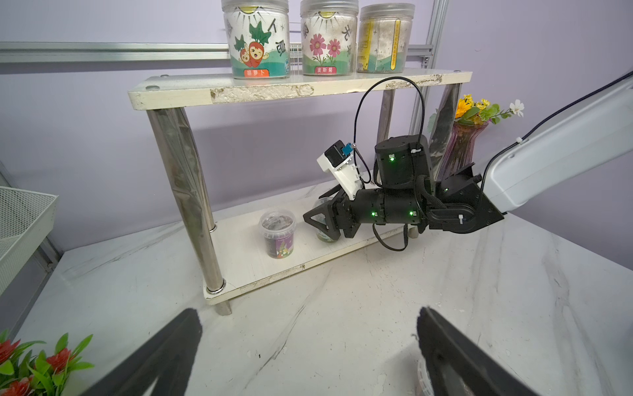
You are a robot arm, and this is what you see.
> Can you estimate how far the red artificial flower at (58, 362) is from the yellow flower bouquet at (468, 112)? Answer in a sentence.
The distance from the yellow flower bouquet at (468, 112) to the red artificial flower at (58, 362) is 847 millimeters.
